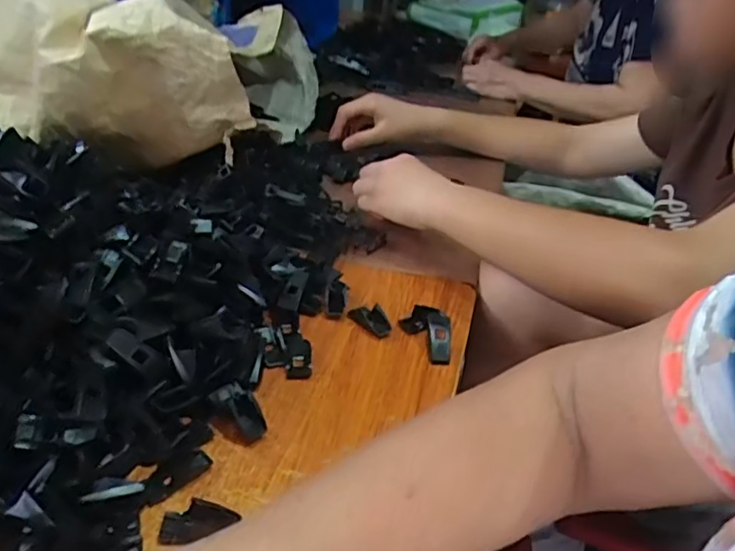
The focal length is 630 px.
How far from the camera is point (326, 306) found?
53.1 cm

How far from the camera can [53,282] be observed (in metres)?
0.41

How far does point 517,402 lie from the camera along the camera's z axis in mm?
305

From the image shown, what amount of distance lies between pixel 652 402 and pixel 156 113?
578 millimetres

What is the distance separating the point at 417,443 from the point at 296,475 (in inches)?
4.83

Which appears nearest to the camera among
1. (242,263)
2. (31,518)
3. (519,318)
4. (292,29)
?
(31,518)

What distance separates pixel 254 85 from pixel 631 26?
757 mm

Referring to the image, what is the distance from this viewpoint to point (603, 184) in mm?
1127

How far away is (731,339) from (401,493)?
143mm

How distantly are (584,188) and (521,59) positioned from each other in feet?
2.73

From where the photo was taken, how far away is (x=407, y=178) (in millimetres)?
621

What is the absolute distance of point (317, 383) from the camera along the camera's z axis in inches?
17.84

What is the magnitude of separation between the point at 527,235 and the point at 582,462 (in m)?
0.24

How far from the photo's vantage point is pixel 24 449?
34.2 centimetres

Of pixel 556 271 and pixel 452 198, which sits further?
pixel 452 198

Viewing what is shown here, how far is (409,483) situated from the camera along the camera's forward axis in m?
0.27

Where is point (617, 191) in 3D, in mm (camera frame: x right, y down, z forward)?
(456, -153, 1147)

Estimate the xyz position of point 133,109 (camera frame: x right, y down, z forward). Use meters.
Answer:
(-0.247, -0.176, 0.663)

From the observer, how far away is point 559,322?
20.30 inches

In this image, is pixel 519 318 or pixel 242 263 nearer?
pixel 242 263

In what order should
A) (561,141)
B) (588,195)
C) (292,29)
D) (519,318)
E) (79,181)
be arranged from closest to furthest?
(79,181), (519,318), (561,141), (292,29), (588,195)

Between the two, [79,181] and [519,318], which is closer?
[79,181]

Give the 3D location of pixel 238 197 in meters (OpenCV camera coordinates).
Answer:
(-0.132, -0.079, 0.641)
